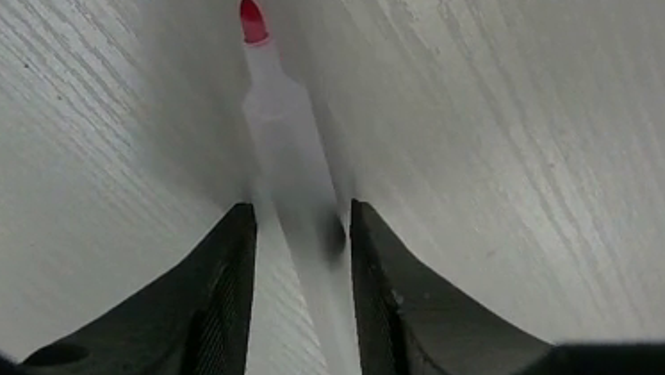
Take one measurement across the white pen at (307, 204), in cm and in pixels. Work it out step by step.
Physical size ≈ 1.3 cm
Edge pixels: (276, 214), (336, 196)
Size in pixels = sqrt((336 - 276)^2 + (214 - 196)^2) = 63 px
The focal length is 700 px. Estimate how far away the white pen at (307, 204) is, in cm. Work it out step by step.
Distance = focal length * physical size / size in pixels = 700 * 1.3 / 63 = 14.4 cm
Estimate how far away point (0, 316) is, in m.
0.158
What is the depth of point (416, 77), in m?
0.138
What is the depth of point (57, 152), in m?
0.137
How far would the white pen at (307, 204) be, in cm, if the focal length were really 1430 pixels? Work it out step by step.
Distance = focal length * physical size / size in pixels = 1430 * 1.3 / 63 = 29.5 cm
